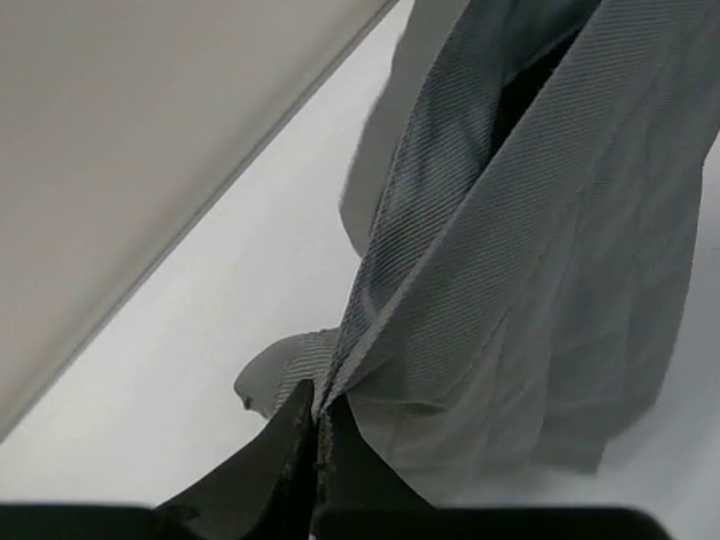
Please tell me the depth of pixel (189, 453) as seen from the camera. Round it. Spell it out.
Twenty-five inches.
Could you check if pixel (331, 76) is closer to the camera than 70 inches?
Yes.
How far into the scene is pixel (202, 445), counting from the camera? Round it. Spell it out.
Twenty-five inches.
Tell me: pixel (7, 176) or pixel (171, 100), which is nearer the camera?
Pixel (7, 176).
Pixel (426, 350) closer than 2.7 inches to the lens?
No.
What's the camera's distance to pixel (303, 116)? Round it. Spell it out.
Thirty-two inches.
